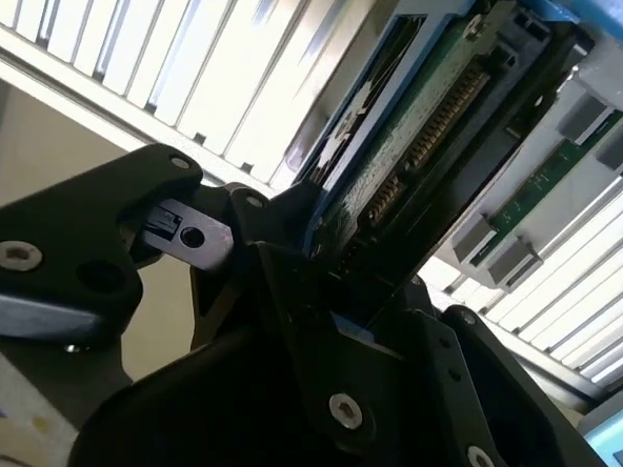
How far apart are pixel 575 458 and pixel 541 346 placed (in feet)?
1.130

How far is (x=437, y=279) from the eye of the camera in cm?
35.1

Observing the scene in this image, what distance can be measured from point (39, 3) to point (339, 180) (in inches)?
10.85

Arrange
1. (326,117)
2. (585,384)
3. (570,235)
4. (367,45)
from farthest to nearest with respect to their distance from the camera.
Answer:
(585,384) → (570,235) → (326,117) → (367,45)

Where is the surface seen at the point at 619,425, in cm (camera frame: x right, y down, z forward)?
(27.2, 17.0, 35.9)

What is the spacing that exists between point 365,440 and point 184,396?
0.090 feet

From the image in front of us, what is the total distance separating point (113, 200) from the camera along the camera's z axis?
3.23 inches

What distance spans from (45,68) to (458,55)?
1.019 feet

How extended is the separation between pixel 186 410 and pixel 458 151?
0.076 m

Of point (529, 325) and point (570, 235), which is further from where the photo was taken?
point (529, 325)

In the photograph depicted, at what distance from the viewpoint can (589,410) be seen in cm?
41.0

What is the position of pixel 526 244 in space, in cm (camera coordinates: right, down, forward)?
(16.7, 0.9, 31.8)

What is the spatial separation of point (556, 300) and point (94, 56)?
410 millimetres

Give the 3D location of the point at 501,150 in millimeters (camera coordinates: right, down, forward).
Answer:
(42, -18, 92)

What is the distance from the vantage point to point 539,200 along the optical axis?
0.931 ft

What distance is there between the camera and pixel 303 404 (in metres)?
0.060

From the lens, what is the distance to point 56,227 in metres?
0.071

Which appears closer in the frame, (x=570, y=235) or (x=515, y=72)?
(x=515, y=72)

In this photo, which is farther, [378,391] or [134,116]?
[134,116]

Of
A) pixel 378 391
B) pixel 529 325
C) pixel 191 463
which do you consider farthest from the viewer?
pixel 529 325

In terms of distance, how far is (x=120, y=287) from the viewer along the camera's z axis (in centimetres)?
6.9

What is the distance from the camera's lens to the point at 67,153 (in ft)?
4.031

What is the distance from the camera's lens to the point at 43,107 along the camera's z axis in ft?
3.834
